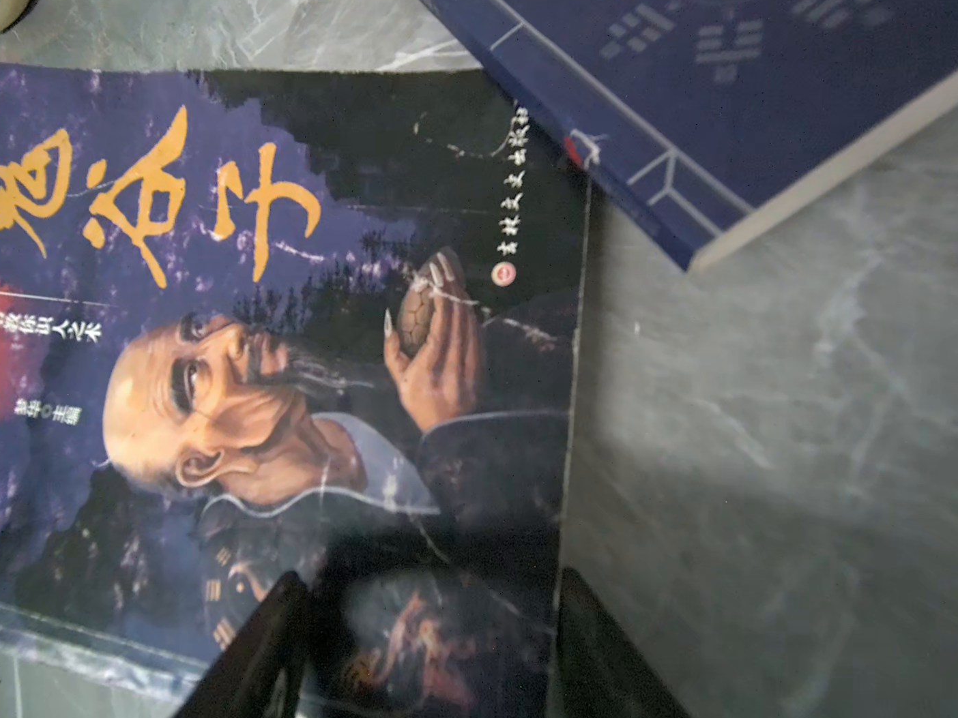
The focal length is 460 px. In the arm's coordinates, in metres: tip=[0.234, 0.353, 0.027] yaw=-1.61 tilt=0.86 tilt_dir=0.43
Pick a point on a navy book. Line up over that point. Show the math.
Navy book: at (224, 369)
Spot straight below the gripper: (418, 593)
Offset right in the image ≈ -0.047 m
Offset up in the image ≈ 0.046 m
Image right, in the arm's axes = (cos(yaw), sin(yaw)) = (cos(-1.61), sin(-1.61)) = (-0.039, -0.999)
Image up, in the arm's axes = (-sin(yaw), cos(yaw)) = (0.999, -0.039)
Move = offset right × image right + offset up × image up = -0.047 × (-0.039, -0.999) + 0.046 × (0.999, -0.039) = (0.048, 0.045) m
Goal = tip + move = (0.234, 0.353) + (0.048, 0.045) = (0.282, 0.398) m
Distance to move = √(0.048² + 0.045²) = 0.066 m
Lined up before moving (within 0.02 m)? 0.066 ≥ 0.02, so no
